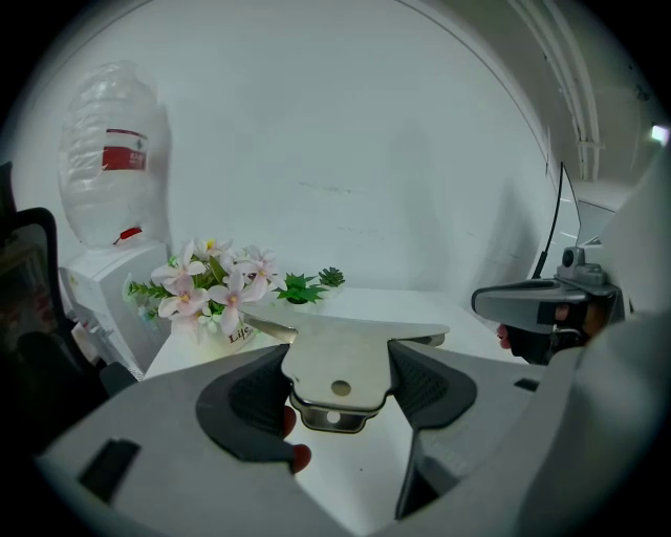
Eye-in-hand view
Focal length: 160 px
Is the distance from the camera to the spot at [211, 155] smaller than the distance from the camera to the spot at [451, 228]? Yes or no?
yes
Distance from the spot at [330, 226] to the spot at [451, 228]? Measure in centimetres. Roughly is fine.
The actual distance between the spot at [451, 228] and the spot at [330, 226] is close to 55 cm.
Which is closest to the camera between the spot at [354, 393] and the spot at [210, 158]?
Of the spot at [354, 393] and the spot at [210, 158], nearest the camera position is the spot at [354, 393].
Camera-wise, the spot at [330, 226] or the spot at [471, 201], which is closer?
Of the spot at [330, 226] and the spot at [471, 201], nearest the camera position is the spot at [330, 226].
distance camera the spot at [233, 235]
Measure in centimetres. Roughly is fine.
Along the camera's viewing axis, the spot at [233, 235] is 43 cm out.
